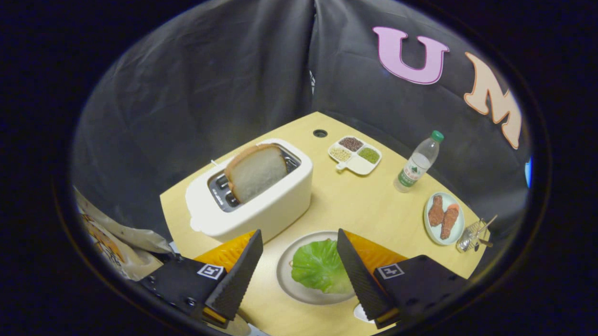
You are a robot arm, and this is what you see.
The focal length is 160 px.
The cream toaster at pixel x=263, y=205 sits 20 cm from the camera.
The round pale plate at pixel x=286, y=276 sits 23 cm from the camera.
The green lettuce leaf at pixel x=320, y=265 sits 24 cm from the camera.
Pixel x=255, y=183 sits 21 cm from the camera.
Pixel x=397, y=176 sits 39 cm from the camera.
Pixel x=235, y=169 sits 18 cm from the camera.
